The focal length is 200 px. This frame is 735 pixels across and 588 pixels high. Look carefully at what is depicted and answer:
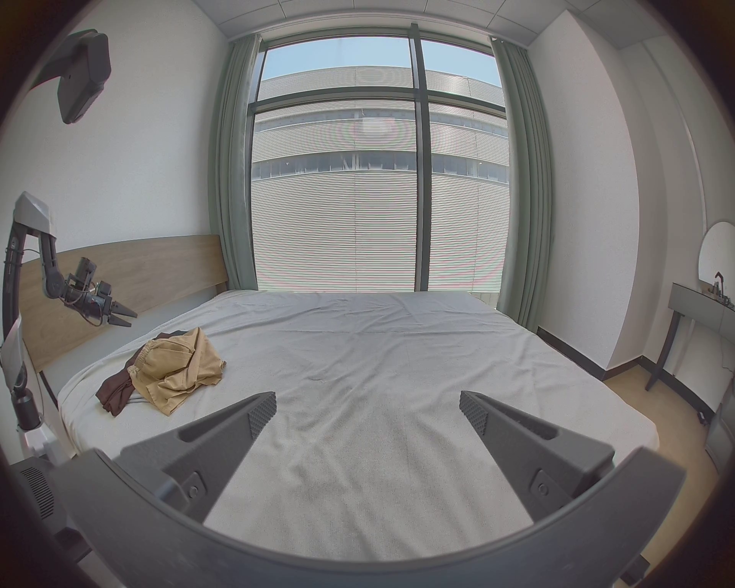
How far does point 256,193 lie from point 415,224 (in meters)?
1.351

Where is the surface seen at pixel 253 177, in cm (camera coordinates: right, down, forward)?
(-96.1, -99.2, 139.5)

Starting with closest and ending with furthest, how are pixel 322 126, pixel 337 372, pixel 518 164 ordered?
pixel 337 372, pixel 518 164, pixel 322 126

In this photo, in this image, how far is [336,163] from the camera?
1390 mm

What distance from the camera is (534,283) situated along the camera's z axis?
4.317 ft

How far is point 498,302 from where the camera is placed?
1.444 meters

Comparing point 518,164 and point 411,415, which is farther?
point 518,164

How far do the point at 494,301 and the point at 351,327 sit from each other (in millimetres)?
1352

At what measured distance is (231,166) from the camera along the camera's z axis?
1171mm

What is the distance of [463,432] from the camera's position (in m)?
0.339

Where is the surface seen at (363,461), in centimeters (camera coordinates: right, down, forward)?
(-0.7, 31.2, 30.2)

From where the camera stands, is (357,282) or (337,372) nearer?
(337,372)

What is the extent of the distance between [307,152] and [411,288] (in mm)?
1418

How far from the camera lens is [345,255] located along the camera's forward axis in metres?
1.560

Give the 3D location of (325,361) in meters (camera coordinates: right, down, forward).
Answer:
(-0.137, 0.221, 0.621)

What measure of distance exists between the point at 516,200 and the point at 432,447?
1.692m

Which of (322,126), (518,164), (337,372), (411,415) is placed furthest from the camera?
(322,126)

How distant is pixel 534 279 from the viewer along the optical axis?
1308mm

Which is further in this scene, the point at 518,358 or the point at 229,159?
the point at 229,159

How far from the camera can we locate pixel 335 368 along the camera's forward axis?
1.920 ft

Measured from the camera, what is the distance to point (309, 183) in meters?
1.422

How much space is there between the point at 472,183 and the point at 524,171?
0.443 metres

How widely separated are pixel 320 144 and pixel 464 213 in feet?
4.192
